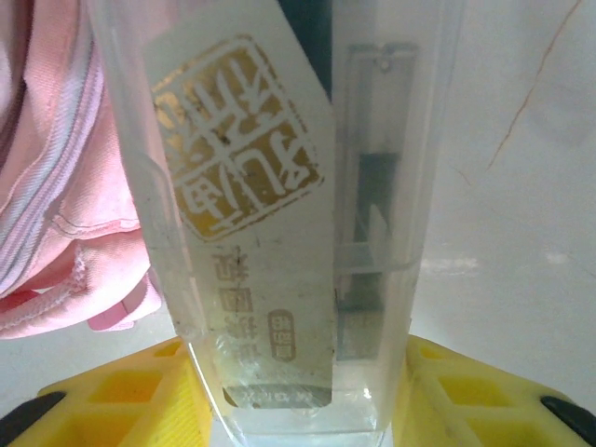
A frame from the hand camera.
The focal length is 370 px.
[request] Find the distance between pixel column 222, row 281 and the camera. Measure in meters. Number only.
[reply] 0.070
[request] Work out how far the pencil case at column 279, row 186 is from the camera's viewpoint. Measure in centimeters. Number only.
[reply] 6.2
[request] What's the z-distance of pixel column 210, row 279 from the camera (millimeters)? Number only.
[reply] 70
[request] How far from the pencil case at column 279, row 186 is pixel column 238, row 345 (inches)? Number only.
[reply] 1.4
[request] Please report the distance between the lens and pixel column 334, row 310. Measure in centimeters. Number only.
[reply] 7.3
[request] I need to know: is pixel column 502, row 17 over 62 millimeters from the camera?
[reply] yes
